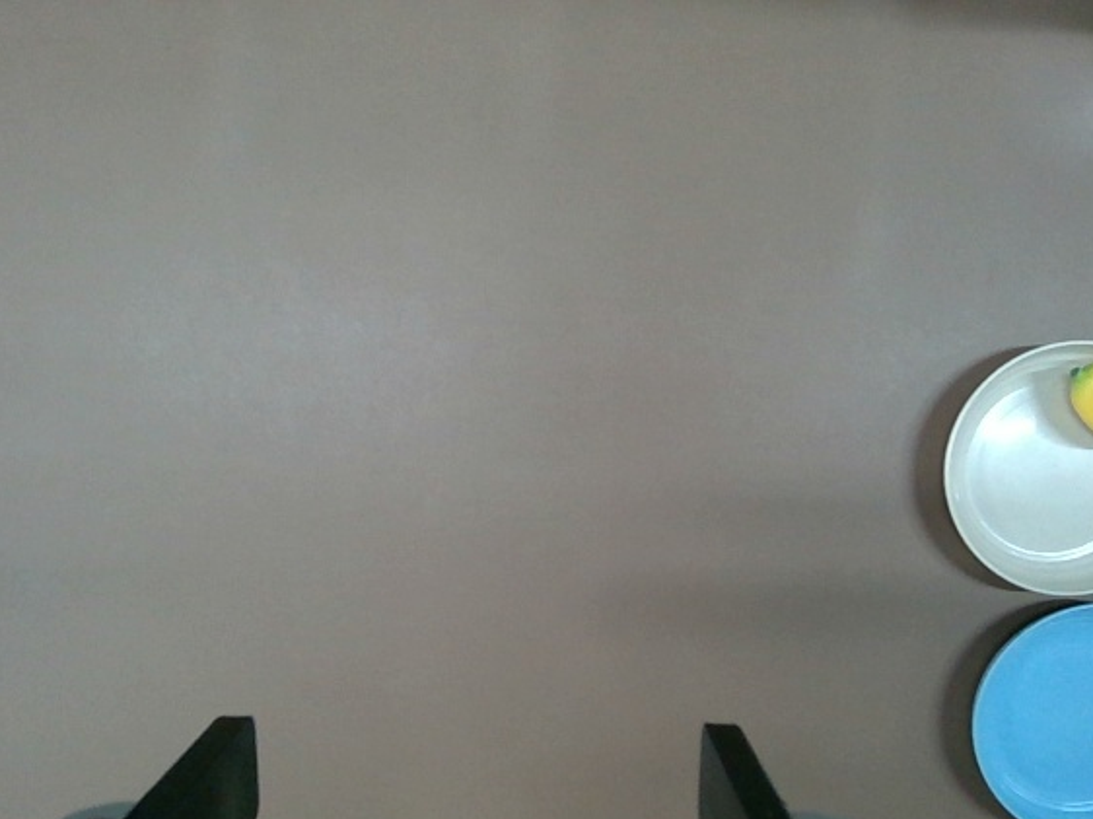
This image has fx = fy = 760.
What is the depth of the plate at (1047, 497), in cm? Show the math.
True span ≈ 19.3 cm
Edge pixels: (1044, 347), (1044, 592)
Span in pixels = 592 − 347 = 245 px
Distance from the camera = focal length × true span ÷ span in pixels = 760 × 19.3 ÷ 245 = 59.9 cm
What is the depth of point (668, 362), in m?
0.603
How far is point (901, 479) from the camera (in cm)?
60.5
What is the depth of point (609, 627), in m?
0.622
